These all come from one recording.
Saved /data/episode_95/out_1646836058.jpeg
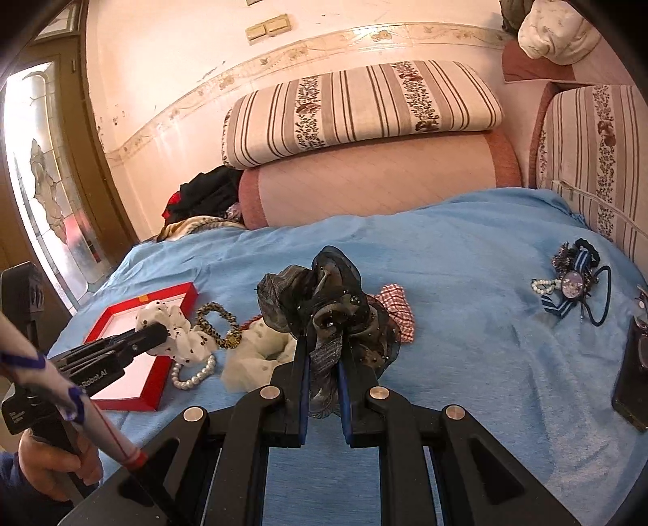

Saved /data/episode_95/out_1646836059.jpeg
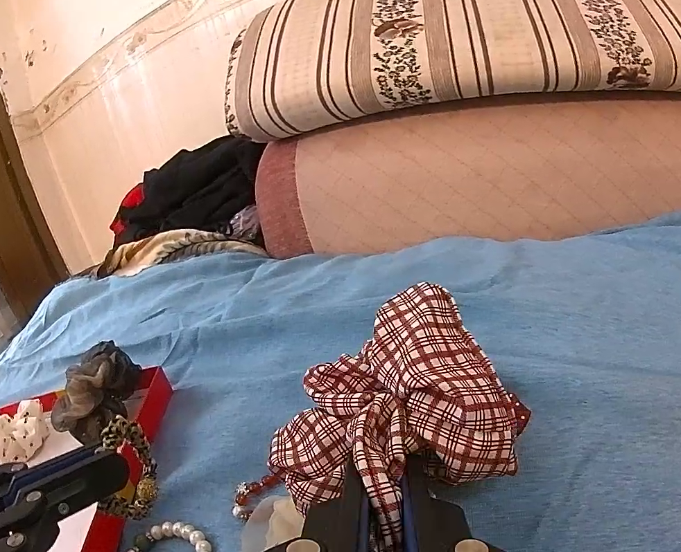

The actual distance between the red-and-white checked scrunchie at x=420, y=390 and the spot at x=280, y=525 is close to 5 in.
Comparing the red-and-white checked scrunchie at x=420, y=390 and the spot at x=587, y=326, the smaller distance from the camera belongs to the red-and-white checked scrunchie at x=420, y=390.
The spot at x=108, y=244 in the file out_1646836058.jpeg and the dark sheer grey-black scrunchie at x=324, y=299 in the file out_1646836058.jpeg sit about 55 in from each other.
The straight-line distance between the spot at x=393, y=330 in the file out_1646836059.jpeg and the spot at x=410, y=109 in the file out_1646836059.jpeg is 19 in.
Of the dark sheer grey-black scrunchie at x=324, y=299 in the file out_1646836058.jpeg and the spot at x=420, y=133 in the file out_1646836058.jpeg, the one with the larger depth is the spot at x=420, y=133 in the file out_1646836058.jpeg.
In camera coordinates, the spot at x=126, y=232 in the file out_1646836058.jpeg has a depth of 41 in.
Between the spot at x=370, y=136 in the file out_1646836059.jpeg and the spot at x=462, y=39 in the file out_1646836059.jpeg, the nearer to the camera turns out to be the spot at x=462, y=39 in the file out_1646836059.jpeg.
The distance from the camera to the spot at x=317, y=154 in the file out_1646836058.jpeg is 23 in.
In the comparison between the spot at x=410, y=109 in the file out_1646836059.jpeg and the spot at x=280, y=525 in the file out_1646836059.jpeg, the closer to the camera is the spot at x=280, y=525 in the file out_1646836059.jpeg.
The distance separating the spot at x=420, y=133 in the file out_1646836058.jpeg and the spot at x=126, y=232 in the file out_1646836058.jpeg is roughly 56 in.
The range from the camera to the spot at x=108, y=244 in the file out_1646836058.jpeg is 37 in.
